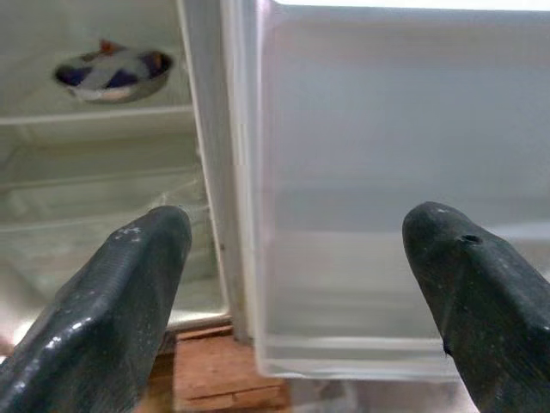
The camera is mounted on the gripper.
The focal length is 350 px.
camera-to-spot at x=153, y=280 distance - 3 inches
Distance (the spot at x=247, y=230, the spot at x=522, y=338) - 13 inches
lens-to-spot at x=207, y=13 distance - 12 inches
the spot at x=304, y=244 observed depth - 15 inches
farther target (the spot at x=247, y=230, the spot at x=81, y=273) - The spot at x=247, y=230
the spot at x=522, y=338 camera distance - 2 inches
